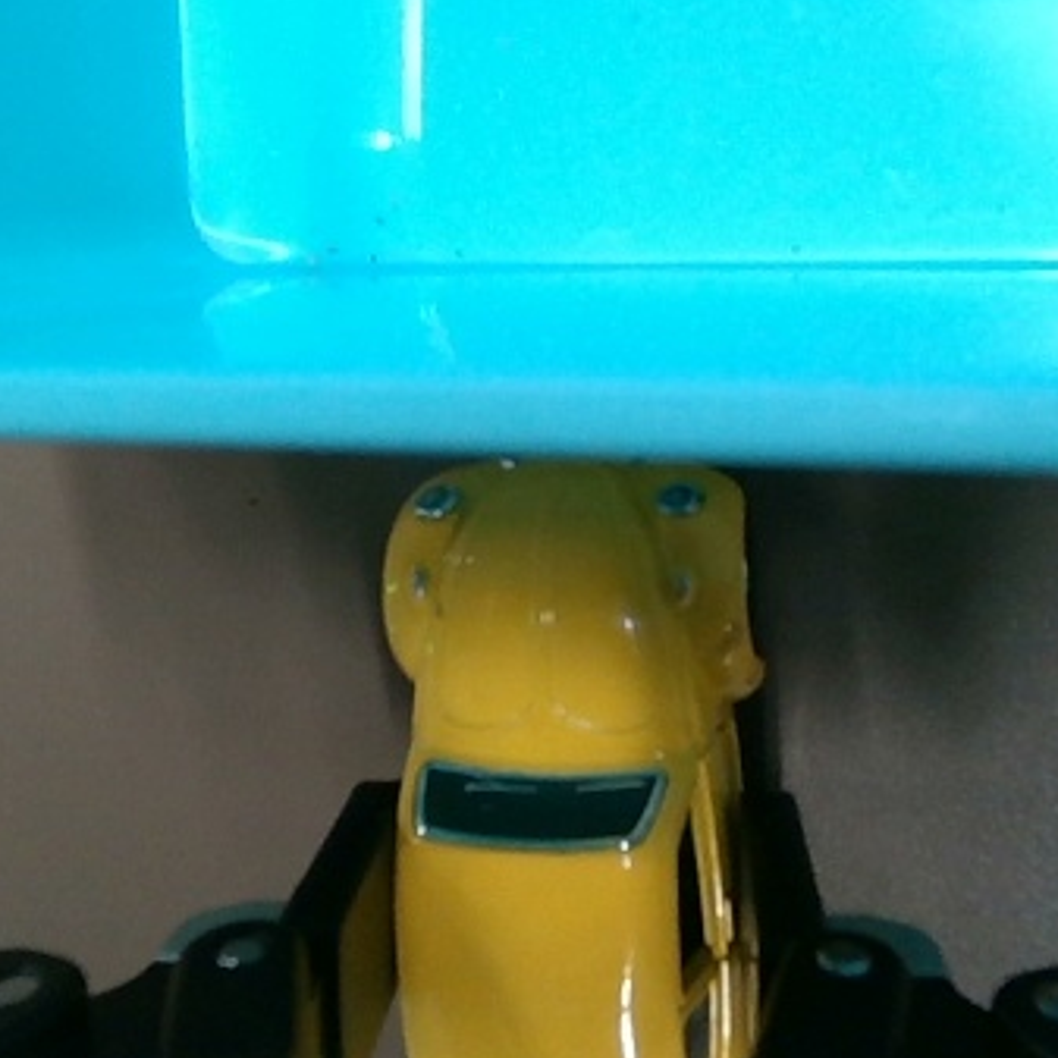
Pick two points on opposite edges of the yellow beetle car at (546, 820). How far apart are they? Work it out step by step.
Physical span ≈ 4.1 cm
Edges: (397, 820), (742, 820)
Apparent span = 742 − 397 = 345 px
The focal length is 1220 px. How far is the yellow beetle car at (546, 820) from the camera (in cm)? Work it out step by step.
Depth = focal length × physical span / apparent span = 1220 × 4.1 / 345 = 14.5 cm
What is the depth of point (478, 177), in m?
0.164
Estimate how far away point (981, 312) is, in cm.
11.8
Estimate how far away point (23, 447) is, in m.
0.192
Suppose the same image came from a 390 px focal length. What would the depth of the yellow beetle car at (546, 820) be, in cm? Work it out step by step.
Depth = focal length × physical span / apparent span = 390 × 4.1 / 345 = 4.6 cm
